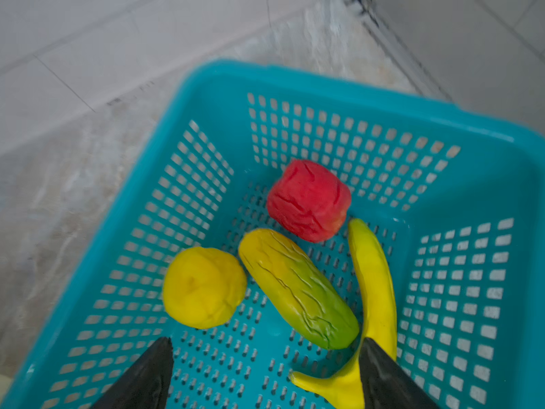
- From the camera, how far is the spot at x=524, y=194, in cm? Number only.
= 14.0
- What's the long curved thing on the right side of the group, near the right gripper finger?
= a yellow banana
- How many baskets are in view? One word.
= One
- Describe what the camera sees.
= A teal perforated plastic basket on a stone-look floor holds a red fruit, a round yellow one, a long yellow-green one and a banana, with dark gripper fingertips at the bottom edge.
